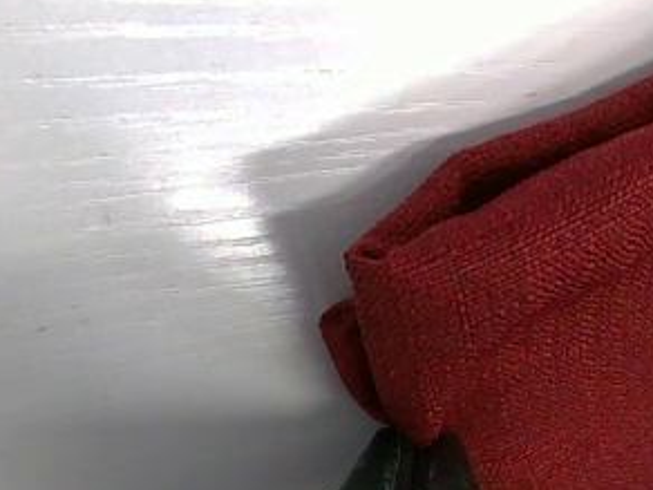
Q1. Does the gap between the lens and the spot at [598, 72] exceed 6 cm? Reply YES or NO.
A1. YES

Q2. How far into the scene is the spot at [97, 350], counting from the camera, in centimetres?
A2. 11.9 cm

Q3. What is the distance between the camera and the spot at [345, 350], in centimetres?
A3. 13.2 cm

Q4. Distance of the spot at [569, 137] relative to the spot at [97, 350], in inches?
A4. 3.0 in

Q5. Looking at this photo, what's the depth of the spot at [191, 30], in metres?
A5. 0.111 m

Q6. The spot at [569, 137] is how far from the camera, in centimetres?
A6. 13.5 cm

